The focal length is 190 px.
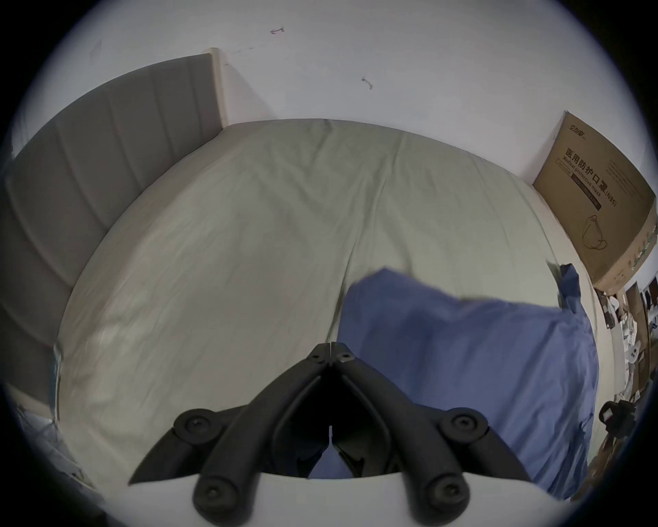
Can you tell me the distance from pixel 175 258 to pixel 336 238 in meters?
0.225

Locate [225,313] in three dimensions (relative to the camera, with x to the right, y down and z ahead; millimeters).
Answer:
(-107, 51, 179)

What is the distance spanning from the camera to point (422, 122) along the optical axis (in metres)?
0.559

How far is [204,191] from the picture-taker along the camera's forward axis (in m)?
0.308

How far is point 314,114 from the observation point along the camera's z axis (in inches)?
23.86

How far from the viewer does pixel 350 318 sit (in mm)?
180

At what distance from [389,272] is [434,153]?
49.6 centimetres

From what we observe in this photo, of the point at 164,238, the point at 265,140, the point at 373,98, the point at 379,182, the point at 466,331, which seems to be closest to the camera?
the point at 466,331

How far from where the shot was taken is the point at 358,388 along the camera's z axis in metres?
0.068

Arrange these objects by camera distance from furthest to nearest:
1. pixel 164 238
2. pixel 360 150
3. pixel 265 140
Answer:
pixel 265 140
pixel 360 150
pixel 164 238

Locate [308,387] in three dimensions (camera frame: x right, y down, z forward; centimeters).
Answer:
(-0.9, 5.1, 7.0)

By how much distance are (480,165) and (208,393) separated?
34.71 inches

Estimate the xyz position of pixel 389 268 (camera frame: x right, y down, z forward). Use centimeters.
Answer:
(6.9, 0.5, 21.8)

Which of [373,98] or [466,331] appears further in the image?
[373,98]

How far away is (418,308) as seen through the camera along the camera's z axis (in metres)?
0.183

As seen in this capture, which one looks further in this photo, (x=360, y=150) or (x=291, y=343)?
(x=360, y=150)

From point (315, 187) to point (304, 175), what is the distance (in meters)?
0.048

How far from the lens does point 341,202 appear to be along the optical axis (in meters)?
0.286

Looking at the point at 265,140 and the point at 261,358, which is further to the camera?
the point at 265,140

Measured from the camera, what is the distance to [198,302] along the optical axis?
184mm

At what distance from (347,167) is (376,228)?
17.7 centimetres

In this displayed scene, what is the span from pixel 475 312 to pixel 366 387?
0.197 meters

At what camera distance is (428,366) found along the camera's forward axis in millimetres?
151
